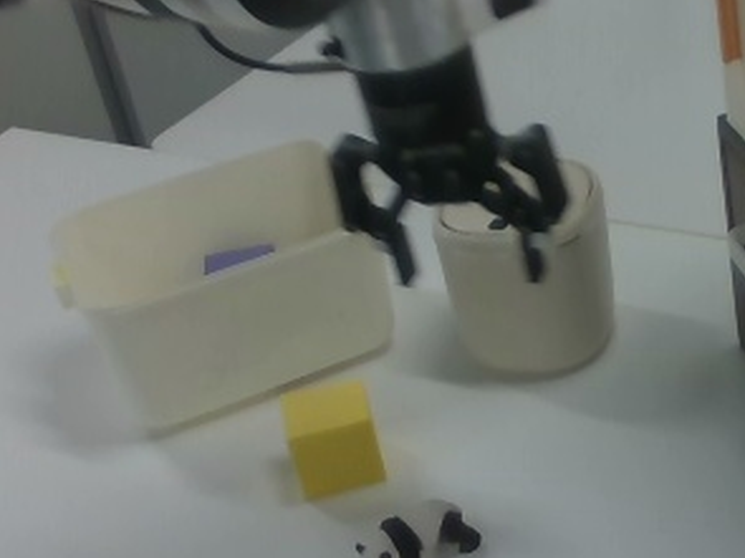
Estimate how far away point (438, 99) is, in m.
0.897
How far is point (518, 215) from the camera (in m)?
0.952
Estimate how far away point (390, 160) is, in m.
0.952
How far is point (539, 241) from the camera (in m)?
0.966
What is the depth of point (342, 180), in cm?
96.8
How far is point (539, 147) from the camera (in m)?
0.931
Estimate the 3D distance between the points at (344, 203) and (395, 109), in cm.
10.3
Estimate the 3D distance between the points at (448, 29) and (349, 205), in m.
0.157
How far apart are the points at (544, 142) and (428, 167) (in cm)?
7.4
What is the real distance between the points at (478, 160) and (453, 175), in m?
0.018
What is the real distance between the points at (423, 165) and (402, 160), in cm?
1.3
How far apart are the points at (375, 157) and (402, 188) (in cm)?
2.6
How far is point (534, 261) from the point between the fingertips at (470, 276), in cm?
5.1
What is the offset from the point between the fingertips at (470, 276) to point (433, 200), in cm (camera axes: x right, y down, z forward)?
-2.0, -4.7, -4.2
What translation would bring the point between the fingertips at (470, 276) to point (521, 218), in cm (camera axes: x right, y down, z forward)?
3.6, -3.5, -5.1
